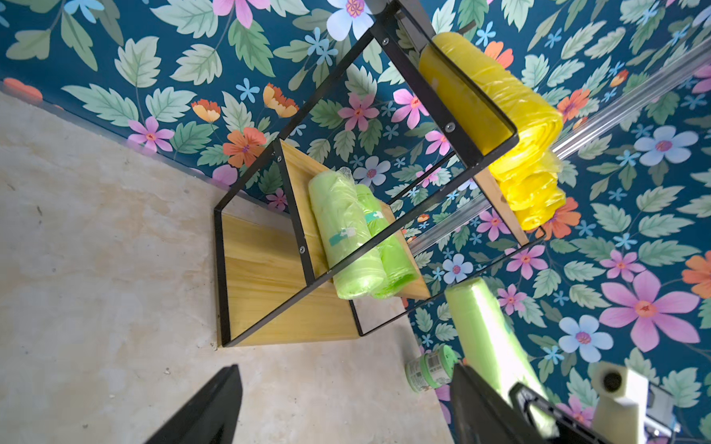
> depth from camera for the spot at x=633, y=121
Round it.
66 centimeters
> What's the z-distance of the spot at x=52, y=181 from the camera? Round it.
29 centimeters
> Find the real distance, not the image one, between the spot at x=305, y=241 and the spot at x=633, y=121. Round it.
85 centimeters
> What's the range from the camera to the spot at x=56, y=250? Round it.
26 centimeters
> Compute the depth of the spot at x=305, y=241 in camera coordinates. Round it.
28 centimeters
> Estimate the distance from the camera to the spot at x=127, y=384. Round it.
25 centimeters
> In this photo, does the spot at x=34, y=111 lie less than 70 centimeters from the point the shot was taken from? Yes or no?
yes
